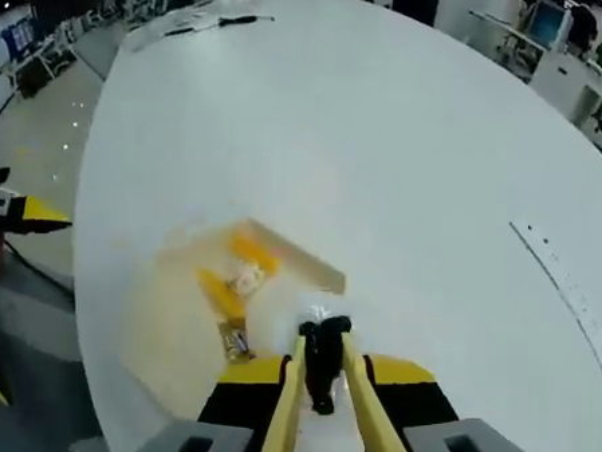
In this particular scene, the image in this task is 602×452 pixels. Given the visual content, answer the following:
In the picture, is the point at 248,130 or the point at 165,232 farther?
the point at 248,130

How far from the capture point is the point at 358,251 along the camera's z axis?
0.304 m

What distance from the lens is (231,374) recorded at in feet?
0.276

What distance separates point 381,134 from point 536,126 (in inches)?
17.45

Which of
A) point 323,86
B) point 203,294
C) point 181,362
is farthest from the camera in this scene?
point 323,86

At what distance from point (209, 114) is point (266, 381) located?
0.478 m

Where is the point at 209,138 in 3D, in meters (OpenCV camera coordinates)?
(-0.147, -0.138, 0.421)

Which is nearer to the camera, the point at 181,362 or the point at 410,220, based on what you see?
the point at 181,362

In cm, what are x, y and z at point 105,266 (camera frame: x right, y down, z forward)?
(-25.3, 4.9, 29.9)

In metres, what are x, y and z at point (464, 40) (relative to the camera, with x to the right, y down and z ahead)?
(1.493, -1.791, 1.936)

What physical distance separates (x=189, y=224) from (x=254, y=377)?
278 millimetres

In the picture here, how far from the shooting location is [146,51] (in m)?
0.745

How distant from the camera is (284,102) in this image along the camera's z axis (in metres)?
0.471

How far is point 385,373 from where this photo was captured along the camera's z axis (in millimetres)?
82

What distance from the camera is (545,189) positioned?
0.356 m

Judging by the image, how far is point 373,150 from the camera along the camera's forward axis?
1.293ft

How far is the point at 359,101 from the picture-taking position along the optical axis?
47.3 centimetres

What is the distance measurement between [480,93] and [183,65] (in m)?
0.756

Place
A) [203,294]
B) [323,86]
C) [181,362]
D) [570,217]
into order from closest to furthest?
[181,362] → [203,294] → [570,217] → [323,86]

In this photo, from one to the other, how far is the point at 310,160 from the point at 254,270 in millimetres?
186

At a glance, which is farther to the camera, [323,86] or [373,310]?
[323,86]

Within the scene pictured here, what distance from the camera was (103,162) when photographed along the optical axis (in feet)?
1.344

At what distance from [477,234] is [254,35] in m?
0.809
